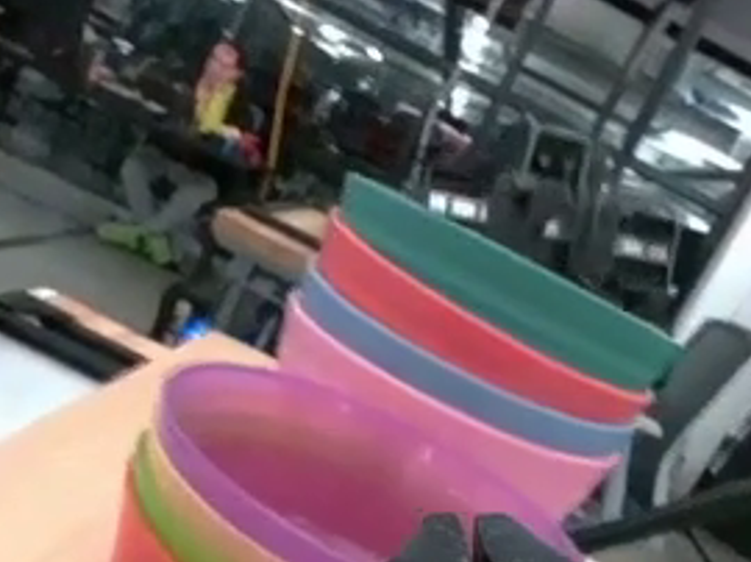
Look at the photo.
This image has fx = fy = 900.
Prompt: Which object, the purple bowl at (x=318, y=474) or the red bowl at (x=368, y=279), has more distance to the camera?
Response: The red bowl.

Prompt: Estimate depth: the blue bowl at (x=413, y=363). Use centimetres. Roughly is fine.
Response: 31 cm.

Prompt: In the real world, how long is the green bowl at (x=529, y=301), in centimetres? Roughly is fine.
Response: 13 cm.

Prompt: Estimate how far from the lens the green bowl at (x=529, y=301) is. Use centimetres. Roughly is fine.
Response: 31 cm.

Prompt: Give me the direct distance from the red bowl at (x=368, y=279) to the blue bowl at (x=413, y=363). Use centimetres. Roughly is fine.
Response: 4 cm.

